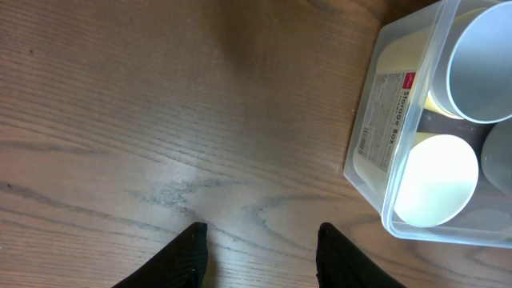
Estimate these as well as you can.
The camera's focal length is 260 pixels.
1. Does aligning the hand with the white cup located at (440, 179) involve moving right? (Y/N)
Y.
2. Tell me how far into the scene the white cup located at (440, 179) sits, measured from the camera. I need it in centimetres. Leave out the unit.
20.4
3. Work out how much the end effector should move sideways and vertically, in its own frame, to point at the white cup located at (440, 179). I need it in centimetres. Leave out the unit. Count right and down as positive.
[14.5, 4.1]
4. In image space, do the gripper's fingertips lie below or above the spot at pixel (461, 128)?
Below.
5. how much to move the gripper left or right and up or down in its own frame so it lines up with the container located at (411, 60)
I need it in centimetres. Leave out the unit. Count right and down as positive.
[11.3, -4.6]
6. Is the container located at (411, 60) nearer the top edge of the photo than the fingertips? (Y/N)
Y.
